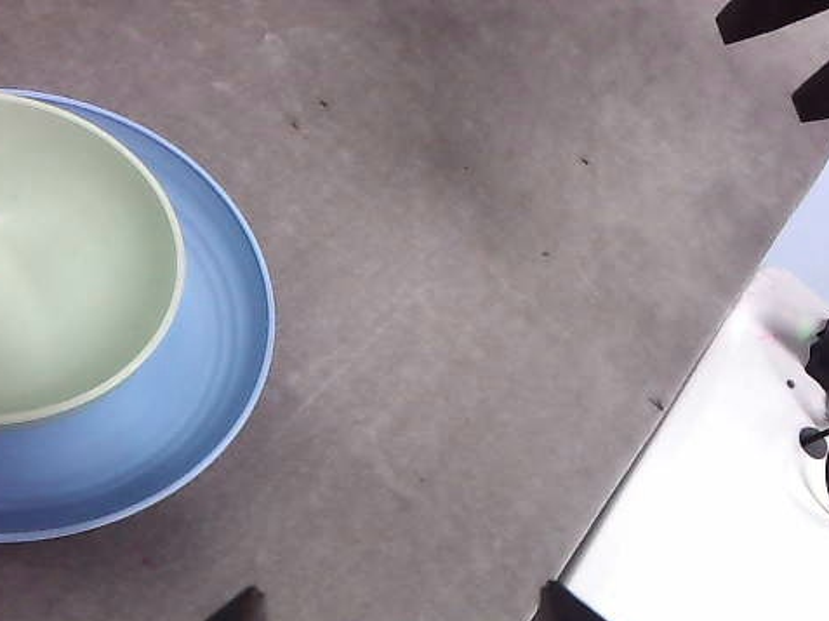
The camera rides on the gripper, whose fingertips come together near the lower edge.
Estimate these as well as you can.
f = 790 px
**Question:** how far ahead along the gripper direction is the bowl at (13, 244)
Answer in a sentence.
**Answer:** Measured along the approach axis, the fingertips are short of the bowl at (13, 244) by 20.0 cm.

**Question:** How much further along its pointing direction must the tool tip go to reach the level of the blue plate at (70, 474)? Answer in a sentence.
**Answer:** Only counting the approach direction, the blue plate at (70, 474) is forward of the fingertip plane by 15.9 cm.

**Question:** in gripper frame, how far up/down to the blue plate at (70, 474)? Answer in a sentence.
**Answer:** The up/down move of the end effector in its own frame that lines it up with the blue plate at (70, 474) is 4.9 cm down.

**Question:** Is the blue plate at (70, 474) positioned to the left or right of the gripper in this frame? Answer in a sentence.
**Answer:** The lateral correction needed for the blue plate at (70, 474) is to the left.

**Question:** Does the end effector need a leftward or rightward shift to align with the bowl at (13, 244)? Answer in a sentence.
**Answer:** Relative to the gripper, the bowl at (13, 244) is on the left.

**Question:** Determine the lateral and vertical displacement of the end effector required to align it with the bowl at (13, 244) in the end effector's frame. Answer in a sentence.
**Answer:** The alignment correction needed for the bowl at (13, 244) in gripper coordinates is 15.0 cm left and 2.7 cm up.

